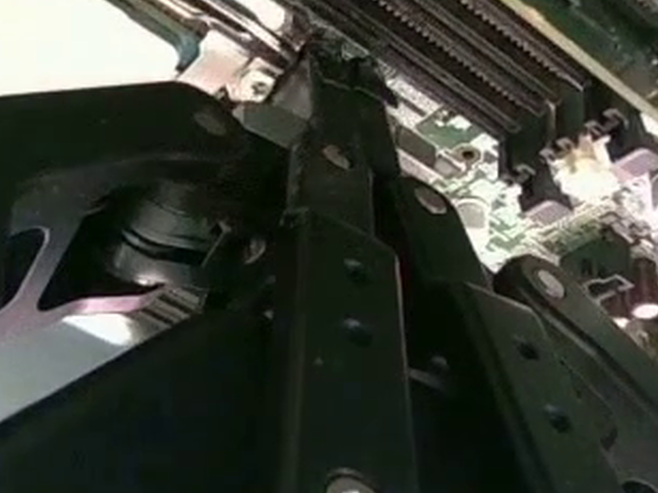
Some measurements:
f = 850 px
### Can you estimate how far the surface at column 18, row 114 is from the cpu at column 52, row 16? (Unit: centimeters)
6.8

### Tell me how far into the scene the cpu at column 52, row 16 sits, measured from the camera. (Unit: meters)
0.150

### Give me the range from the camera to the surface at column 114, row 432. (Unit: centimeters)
6.9

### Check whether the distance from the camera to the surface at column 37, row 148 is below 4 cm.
No

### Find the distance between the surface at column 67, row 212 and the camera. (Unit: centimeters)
9.6

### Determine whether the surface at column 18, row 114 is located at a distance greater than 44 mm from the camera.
Yes

